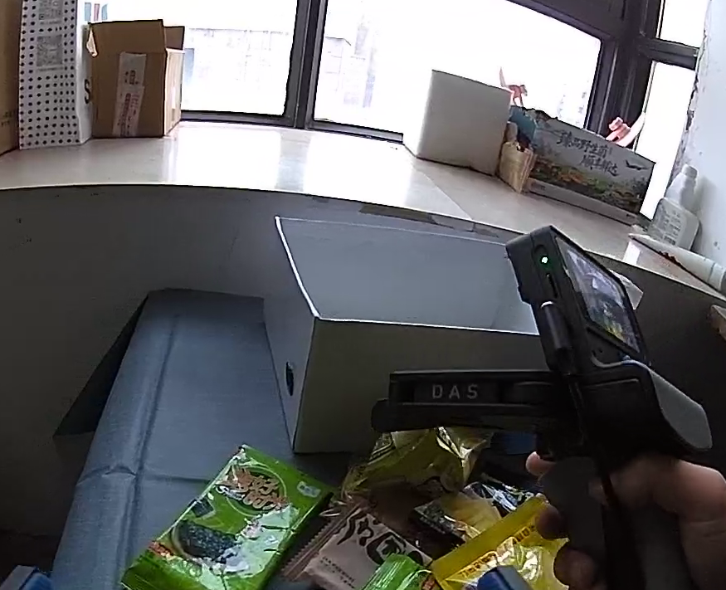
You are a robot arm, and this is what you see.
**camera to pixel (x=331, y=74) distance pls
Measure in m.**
roughly 1.051 m

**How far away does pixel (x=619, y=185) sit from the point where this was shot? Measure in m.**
roughly 0.951 m

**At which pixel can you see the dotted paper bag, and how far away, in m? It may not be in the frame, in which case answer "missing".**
(x=55, y=40), 0.629 m

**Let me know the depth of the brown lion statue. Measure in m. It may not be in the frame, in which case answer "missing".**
missing

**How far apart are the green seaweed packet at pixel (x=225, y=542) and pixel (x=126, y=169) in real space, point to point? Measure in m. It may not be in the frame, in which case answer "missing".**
roughly 0.486 m

